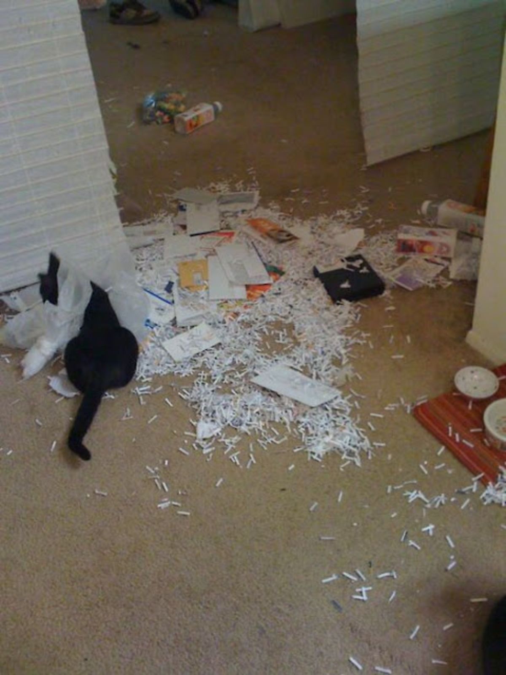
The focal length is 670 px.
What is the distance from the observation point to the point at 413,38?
2.23 metres

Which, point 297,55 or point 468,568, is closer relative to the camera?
point 468,568

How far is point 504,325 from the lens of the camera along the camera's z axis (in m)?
1.55

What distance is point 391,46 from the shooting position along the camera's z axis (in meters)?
2.20

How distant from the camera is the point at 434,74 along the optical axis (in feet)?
7.73

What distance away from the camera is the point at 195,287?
1.95 meters

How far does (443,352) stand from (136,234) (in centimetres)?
107

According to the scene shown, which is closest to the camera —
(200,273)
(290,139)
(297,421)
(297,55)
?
(297,421)

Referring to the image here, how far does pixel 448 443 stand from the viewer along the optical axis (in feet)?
4.71

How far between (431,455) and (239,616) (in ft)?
1.73

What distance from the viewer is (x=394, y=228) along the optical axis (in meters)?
2.11

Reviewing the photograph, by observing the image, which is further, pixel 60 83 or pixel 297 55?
pixel 297 55

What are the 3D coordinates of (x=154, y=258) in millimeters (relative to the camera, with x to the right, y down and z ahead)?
(-307, -247, 2096)

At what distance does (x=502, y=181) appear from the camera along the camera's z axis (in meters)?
1.40

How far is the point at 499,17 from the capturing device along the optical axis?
2.36 meters

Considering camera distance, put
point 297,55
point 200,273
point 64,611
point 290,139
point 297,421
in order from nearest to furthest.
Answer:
1. point 64,611
2. point 297,421
3. point 200,273
4. point 290,139
5. point 297,55

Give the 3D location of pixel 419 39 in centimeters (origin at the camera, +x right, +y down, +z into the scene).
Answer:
(56, -100, 224)

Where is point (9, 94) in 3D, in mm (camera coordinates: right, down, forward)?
(-597, -595, 1641)

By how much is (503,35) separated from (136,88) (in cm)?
174

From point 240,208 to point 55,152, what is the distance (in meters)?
0.71

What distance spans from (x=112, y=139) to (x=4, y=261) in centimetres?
112

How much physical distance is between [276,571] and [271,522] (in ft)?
0.36

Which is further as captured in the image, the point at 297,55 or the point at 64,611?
the point at 297,55
